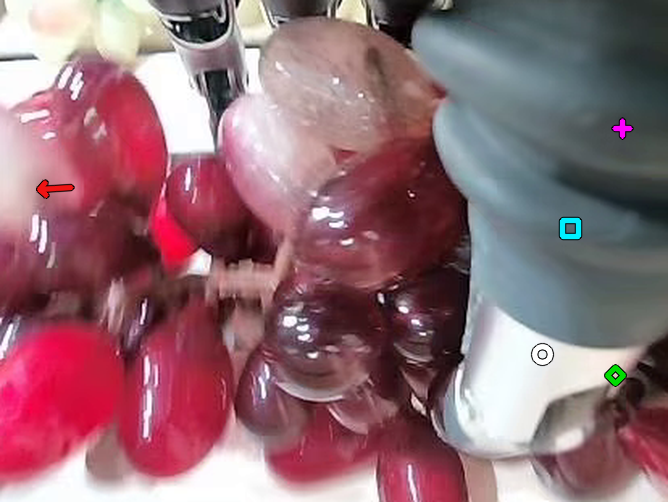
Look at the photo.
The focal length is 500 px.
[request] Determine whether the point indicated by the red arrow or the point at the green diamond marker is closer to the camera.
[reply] The point at the green diamond marker.
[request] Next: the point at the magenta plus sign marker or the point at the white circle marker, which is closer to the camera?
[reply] The point at the magenta plus sign marker.
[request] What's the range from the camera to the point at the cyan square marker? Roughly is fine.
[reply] 5 centimeters.
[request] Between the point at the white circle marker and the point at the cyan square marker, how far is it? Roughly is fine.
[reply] 2 centimeters.
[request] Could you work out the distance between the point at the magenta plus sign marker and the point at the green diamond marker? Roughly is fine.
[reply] 4 centimeters.
